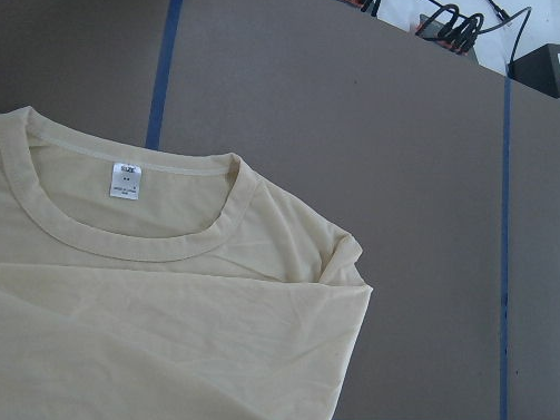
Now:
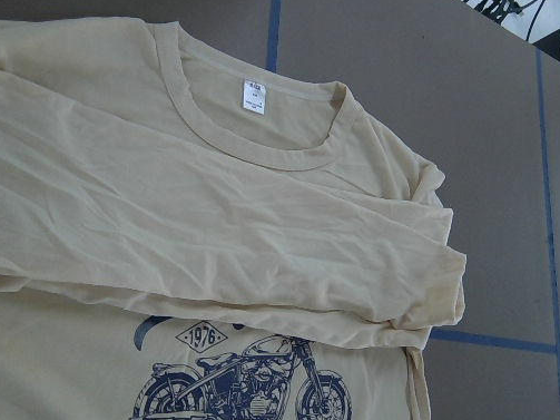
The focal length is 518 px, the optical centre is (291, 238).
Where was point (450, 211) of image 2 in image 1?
[366, 288]
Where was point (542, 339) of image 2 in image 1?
[484, 418]
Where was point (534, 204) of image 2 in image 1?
[486, 263]
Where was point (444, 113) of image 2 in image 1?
[375, 169]
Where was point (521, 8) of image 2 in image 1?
[509, 18]
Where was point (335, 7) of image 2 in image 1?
[240, 62]
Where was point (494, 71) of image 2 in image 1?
[447, 112]
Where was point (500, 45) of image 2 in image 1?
[457, 80]
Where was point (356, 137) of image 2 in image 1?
[256, 213]
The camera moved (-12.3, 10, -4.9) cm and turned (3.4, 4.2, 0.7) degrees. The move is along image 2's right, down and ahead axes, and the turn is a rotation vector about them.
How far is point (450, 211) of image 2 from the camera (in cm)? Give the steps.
In image 1: (366, 288)
Lens distortion: small
Without the rotation = (366, 288) rotated by (-3.4, -4.2, -0.7) degrees = (329, 318)
Shift in x = 329 - 450 = -121 px
Pixels from centre = 329 - 291 = 38 px
Depth = (focal length × move right - pixels from centre × move ahead) / shift = (518 × (-12.3) - 38 × (-4.9)) / (-121) = (-6371.4 - (-186.2)) / (-121) = -6185.2 / (-121) = 51.1 cm
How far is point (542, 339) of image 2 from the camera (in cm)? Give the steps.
In image 1: (484, 418)
Lens distortion: small
Without the rotation = (484, 418) rotated by (-3.4, -4.2, -0.7) degrees = (448, 446)
Shift in y = 446 - 339 = 107 px
Pixels from centre = 446 - 238 = 208 px
Depth = (focal length × move down - pixels from centre × move ahead) / shift = (518 × 10 - 208 × (-4.9)) / 107 = (5180 - (-1019.2)) / 107 = 6199.2 / 107 = 57.9 cm
